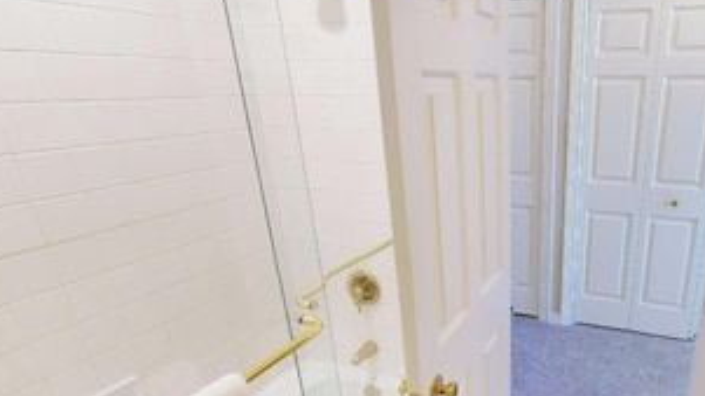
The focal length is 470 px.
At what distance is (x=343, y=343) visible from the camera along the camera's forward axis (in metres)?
1.93

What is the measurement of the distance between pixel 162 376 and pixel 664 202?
246 cm

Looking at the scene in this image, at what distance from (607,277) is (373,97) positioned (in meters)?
1.85

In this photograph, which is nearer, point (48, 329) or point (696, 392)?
point (696, 392)

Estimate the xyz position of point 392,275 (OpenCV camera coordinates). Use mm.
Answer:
(177, 304, 1830)

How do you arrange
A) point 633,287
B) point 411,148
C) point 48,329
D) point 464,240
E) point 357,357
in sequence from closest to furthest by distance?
point 411,148 → point 464,240 → point 48,329 → point 357,357 → point 633,287

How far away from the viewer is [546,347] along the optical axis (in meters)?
2.51

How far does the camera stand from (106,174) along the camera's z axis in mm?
1693

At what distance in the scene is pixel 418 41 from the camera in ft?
2.90

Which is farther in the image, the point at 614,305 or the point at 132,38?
the point at 614,305

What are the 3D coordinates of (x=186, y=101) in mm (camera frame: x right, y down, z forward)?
(-471, -284, 1866)

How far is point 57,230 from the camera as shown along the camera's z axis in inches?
63.1

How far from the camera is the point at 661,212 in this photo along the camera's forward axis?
2.29 m

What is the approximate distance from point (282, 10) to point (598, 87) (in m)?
1.63

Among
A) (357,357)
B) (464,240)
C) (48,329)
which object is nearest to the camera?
(464,240)

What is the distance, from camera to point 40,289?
157 centimetres

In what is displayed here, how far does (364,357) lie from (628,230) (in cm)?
171

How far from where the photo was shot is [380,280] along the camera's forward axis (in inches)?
73.2

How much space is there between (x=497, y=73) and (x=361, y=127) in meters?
0.65

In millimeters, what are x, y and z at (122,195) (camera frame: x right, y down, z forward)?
(-618, 22, 1729)

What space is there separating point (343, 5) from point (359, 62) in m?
0.17

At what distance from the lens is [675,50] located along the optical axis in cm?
214
